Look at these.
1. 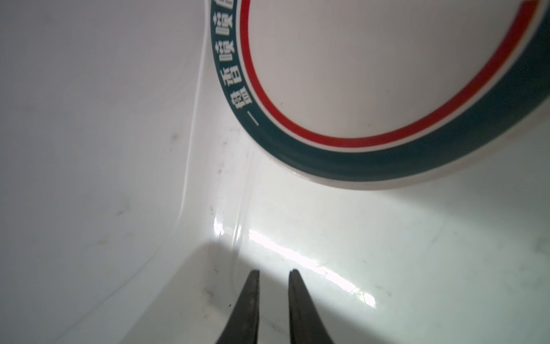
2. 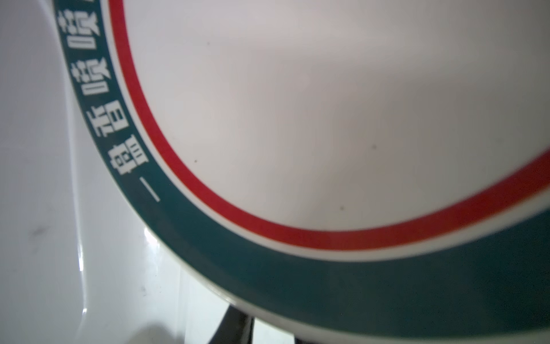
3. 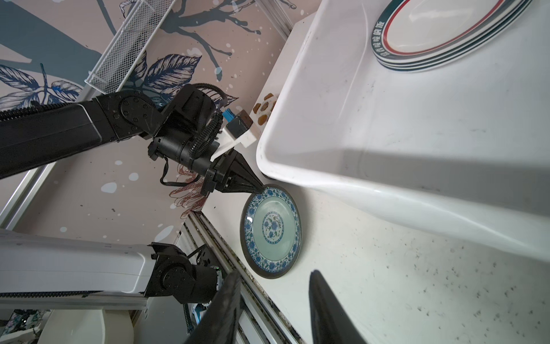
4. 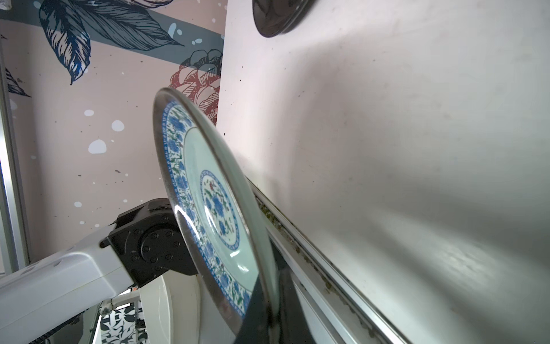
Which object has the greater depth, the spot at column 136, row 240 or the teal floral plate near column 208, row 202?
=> spot at column 136, row 240
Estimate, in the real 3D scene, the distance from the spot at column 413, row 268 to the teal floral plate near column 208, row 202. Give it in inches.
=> 5.3
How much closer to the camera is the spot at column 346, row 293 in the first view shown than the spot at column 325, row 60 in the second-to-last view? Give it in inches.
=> 5.3
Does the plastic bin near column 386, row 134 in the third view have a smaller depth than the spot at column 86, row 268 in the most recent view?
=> No
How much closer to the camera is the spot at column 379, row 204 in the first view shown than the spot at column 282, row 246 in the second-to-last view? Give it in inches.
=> 7.8
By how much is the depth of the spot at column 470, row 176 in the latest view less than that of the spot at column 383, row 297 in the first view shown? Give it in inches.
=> 2.4
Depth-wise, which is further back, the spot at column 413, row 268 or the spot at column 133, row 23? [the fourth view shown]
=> spot at column 133, row 23
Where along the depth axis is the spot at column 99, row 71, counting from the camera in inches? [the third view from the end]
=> 2.9
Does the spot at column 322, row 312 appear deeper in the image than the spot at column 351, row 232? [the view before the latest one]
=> No
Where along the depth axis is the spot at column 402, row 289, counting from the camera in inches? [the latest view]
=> 4.3
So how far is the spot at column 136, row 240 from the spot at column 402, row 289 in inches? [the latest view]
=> 8.9
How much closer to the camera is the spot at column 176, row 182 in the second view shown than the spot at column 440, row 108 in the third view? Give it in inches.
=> 7.0
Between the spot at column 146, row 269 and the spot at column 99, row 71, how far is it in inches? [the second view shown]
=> 4.8
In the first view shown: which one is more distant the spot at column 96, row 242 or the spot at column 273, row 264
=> spot at column 273, row 264
